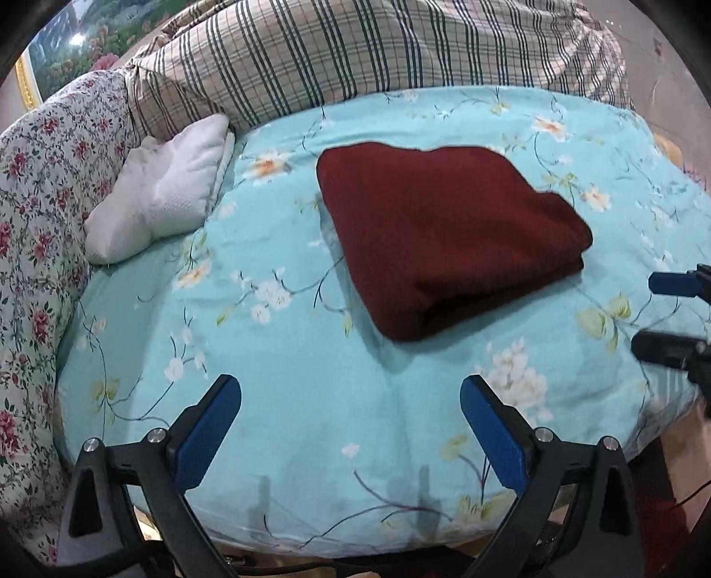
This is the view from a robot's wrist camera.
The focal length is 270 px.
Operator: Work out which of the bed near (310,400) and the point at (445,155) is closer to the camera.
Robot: bed near (310,400)
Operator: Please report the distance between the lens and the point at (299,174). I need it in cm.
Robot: 41
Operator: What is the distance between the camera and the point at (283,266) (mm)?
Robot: 294
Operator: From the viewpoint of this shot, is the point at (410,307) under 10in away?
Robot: yes
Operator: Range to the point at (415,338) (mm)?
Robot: 209
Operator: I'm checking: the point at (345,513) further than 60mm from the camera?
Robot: yes
